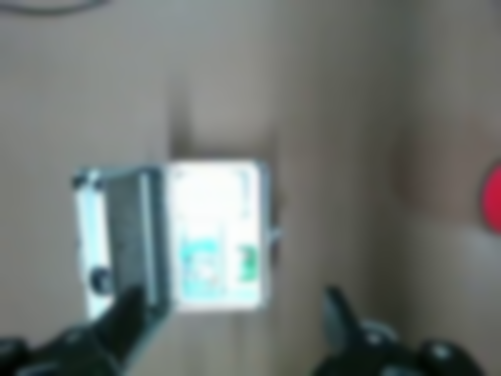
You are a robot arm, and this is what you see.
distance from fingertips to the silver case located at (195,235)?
15.2 inches

